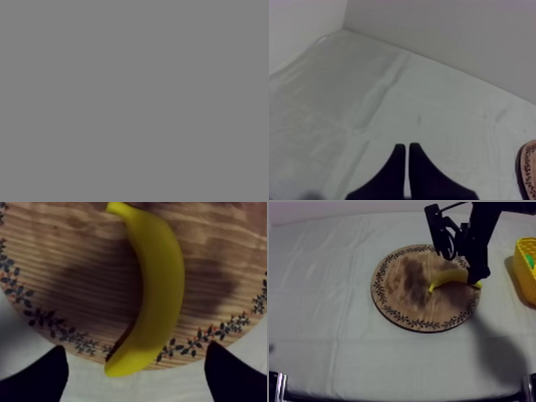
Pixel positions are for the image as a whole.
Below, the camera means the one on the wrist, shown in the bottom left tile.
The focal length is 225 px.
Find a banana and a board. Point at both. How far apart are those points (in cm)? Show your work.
Banana: at (155, 286), depth: about 15.8 cm
Board: at (60, 269), depth: about 17.7 cm
Difference across the image: about 8.0 cm
Depth difference = 17.7 - 15.8 = 1.9 cm
Total distance = sqrt(difference across the image^2 + depth difference^2) = sqrt(8.0^2 + 1.9^2) = 8.2 cm
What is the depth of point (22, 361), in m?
0.210
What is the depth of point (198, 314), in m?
0.203
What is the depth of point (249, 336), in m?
0.231
